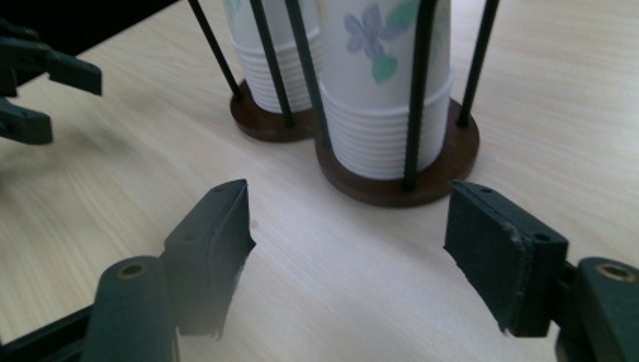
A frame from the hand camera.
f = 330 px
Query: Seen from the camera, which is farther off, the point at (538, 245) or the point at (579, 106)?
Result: the point at (579, 106)
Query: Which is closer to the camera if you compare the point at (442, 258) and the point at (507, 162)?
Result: the point at (442, 258)
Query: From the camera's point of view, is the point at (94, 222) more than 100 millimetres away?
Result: yes
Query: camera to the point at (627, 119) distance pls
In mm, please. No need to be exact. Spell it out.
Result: two hundred nine millimetres
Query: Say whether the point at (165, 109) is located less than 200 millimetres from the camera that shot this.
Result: no
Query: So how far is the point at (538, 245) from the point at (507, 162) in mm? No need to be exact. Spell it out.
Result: one hundred fifty-nine millimetres
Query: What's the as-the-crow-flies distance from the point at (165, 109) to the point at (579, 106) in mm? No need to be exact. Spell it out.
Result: three hundred forty millimetres
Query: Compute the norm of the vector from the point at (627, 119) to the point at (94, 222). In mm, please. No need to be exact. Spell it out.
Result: three hundred sixty-nine millimetres
